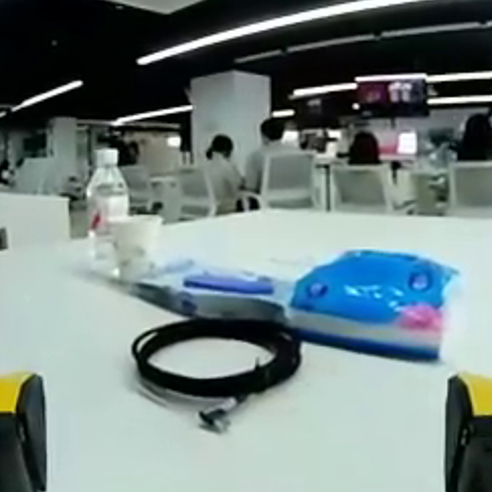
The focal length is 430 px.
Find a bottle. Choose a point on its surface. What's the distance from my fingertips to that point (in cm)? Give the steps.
Where the fingertips would meet: at (270, 369), depth ≈ 12.8 cm
Bottle: at (106, 193), depth ≈ 58.8 cm
Forward = object depth - fingertip depth = 58.8 - 12.8 = 46.0 cm
Right of the fingertips ≈ -19.1 cm
Down from the fingertips ≈ -5.5 cm
Distance = sqrt(forward^2 + right^2 + down^2) = sqrt(46.0^2 + (-19.1)^2 + (-5.5)^2) = 50.1 cm
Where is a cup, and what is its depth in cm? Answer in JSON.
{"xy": [132, 233], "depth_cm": 55.3}
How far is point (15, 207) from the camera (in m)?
2.13
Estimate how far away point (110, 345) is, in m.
0.36
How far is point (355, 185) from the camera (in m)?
2.91
